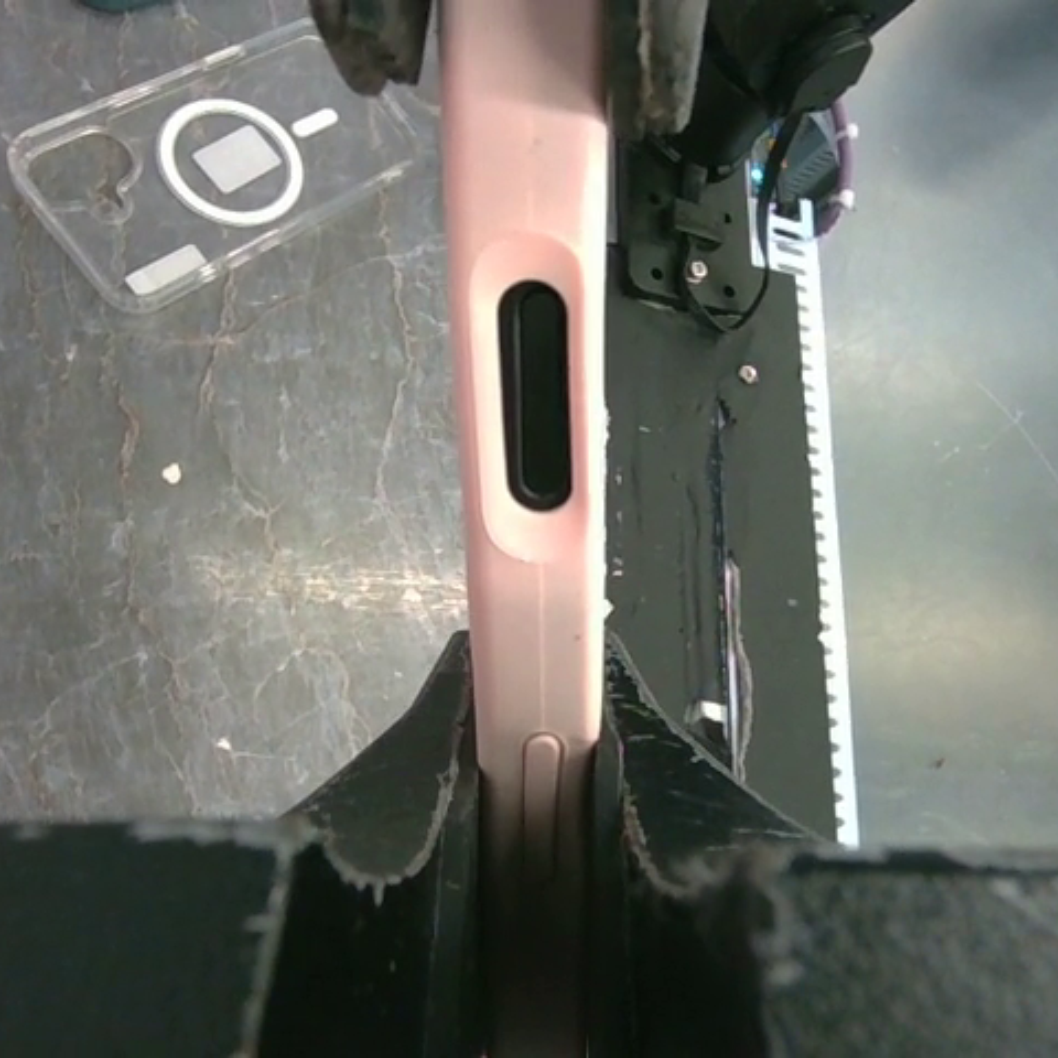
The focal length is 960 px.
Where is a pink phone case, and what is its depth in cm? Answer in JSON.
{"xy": [536, 287], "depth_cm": 7.0}
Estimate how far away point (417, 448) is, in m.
0.385
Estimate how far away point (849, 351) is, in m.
0.493
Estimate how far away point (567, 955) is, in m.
0.096
